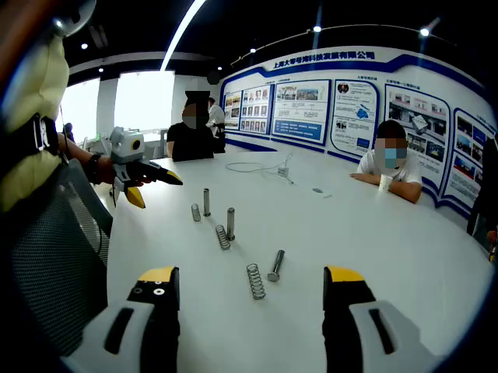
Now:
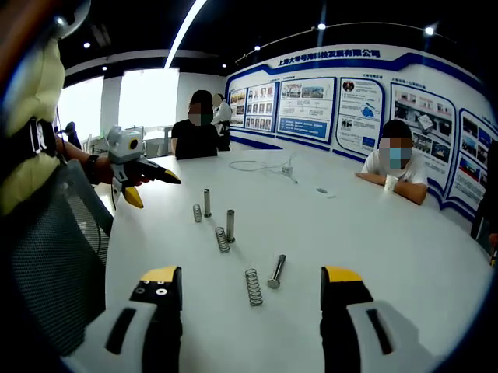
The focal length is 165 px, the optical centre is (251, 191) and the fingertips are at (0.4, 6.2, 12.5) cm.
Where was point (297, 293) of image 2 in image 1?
[297, 286]
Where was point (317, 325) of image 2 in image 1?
[320, 324]
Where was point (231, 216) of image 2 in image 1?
[231, 214]
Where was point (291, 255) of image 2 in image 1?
[288, 251]
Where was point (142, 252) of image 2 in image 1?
[142, 251]
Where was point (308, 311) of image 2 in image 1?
[309, 308]
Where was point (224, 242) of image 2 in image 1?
[224, 239]
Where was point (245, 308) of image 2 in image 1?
[247, 302]
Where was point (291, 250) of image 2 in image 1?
[289, 246]
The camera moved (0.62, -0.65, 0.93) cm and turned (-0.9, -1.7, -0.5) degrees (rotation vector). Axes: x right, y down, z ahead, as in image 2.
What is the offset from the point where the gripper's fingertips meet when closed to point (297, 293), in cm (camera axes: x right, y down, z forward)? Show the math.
Match in image 1: (297, 286)
Lens distortion: too large to triangulate
Depth ≈ 17.9 cm
Right of the camera ≈ 6.0 cm
Down from the camera ≈ 13.3 cm
From the fingertips = (right, down, depth) − fingertips = (6.0, 13.3, 17.9) − (0.4, 6.2, 12.5) = (5.6, 7.1, 5.4) cm
Between the fingers? no
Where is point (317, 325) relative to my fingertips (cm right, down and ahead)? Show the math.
Match in image 1: (320, 324)
Lens distortion: too large to triangulate
Depth ≈ 13.1 cm
Right of the camera ≈ 7.6 cm
Down from the camera ≈ 15.5 cm
From the fingertips = (right, down, depth) − fingertips = (7.6, 15.5, 13.1) − (0.4, 6.2, 12.5) = (7.2, 9.3, 0.6) cm
Between the fingers? no
